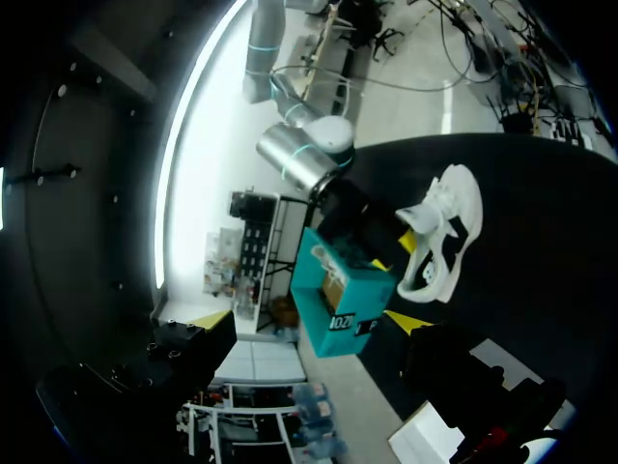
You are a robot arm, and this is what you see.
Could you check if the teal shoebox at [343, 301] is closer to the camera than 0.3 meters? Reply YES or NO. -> NO
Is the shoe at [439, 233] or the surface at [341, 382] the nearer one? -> shoe at [439, 233]
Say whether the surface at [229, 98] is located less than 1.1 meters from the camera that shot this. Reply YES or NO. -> NO
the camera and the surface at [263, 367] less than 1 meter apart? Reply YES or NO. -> NO
